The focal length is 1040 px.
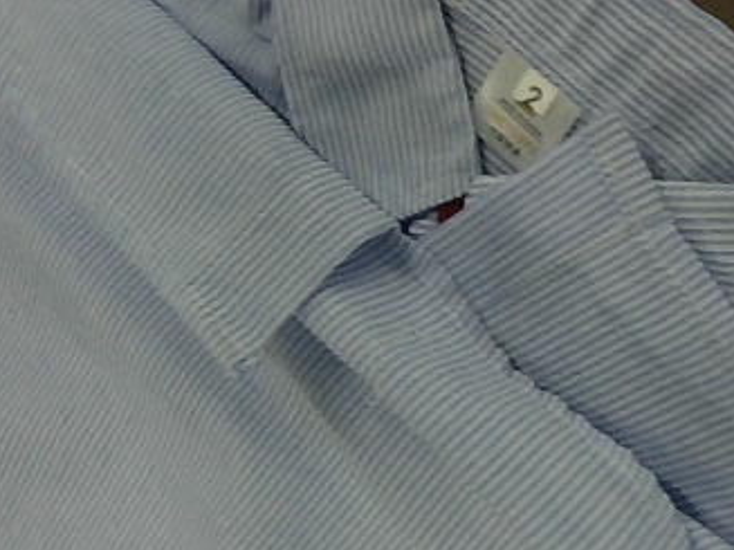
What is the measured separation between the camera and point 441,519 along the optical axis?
0.289 metres

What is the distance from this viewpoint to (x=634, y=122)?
24.6 centimetres

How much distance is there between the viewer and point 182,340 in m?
0.329

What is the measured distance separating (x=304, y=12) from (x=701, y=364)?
13.7cm

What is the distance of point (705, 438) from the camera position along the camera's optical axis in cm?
24.8

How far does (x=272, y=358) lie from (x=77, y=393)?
8.3cm

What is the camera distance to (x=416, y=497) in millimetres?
292

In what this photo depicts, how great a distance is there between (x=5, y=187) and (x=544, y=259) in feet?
0.617

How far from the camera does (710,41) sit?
0.234 metres

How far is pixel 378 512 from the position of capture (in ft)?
0.984

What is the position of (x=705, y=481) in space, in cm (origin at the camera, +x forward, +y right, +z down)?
(25.2, 8.4, 5.1)

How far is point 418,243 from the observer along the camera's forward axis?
0.278 metres

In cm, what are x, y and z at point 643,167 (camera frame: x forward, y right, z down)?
(23.6, 6.4, -2.5)

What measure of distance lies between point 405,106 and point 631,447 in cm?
10.7

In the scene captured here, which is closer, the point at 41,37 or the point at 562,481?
the point at 562,481

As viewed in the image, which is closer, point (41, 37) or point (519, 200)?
point (519, 200)

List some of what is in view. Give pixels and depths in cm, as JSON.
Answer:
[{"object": "rumpled collar", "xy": [382, 19], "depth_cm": 27.4}]

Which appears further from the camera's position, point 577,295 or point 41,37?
point 41,37
